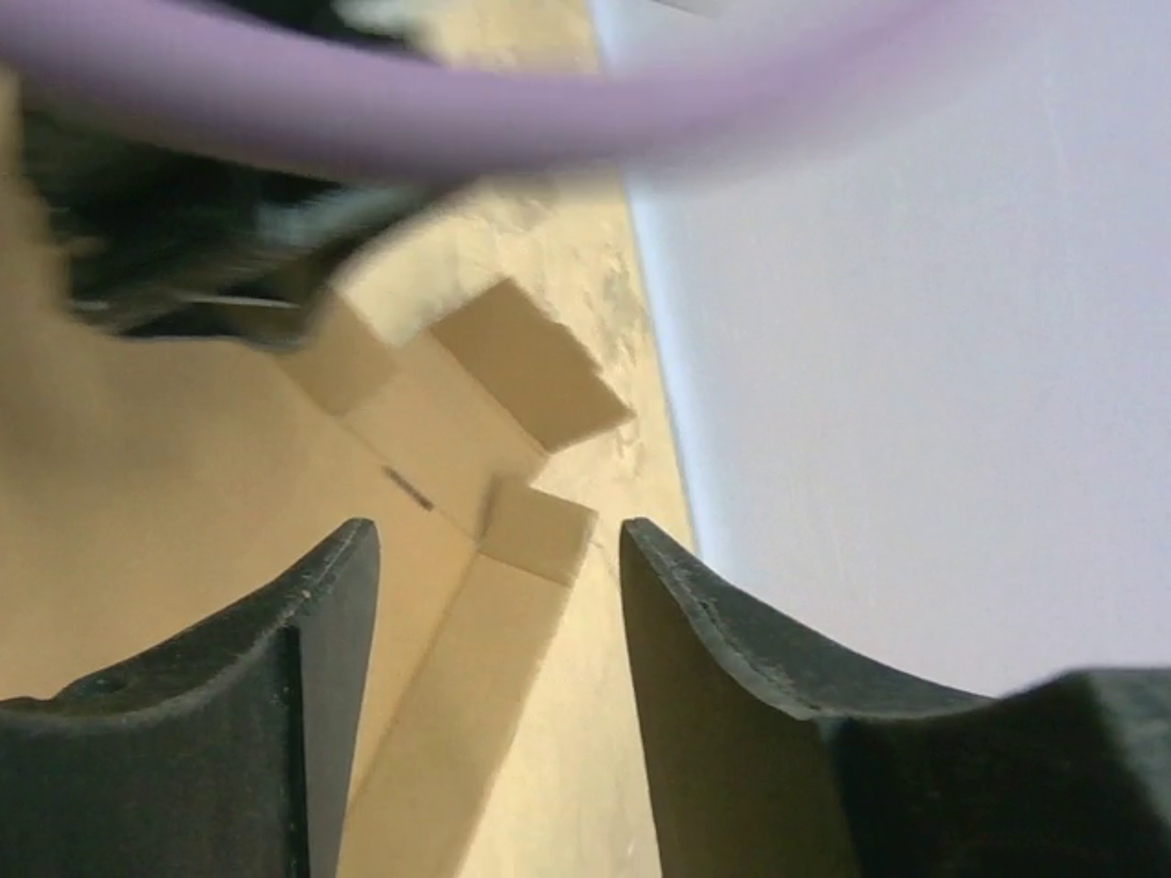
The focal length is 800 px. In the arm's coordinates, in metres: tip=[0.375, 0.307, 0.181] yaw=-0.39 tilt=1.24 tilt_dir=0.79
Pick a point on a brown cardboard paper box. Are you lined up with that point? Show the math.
Brown cardboard paper box: pixel (13, 488)
Spot straight below the gripper: (119, 555)
Offset right in the picture ≈ -0.034 m
Offset up in the picture ≈ 0.019 m
Picture right, in the arm's axes = (cos(yaw), sin(yaw)) = (cos(-0.39), sin(-0.39)) = (0.925, -0.380)
Picture up, in the arm's axes = (-sin(yaw), cos(yaw)) = (0.380, 0.925)
Move = offset right × picture right + offset up × picture up = -0.034 × (0.925, -0.380) + 0.019 × (0.380, 0.925) = (-0.024, 0.030) m
Goal = tip + move = (0.375, 0.307) + (-0.024, 0.030) = (0.351, 0.337) m
Length of the move = √((-0.024)² + 0.030²) = 0.038 m
Lined up (within 0.02 m)? 0.038 ≥ 0.02, so no
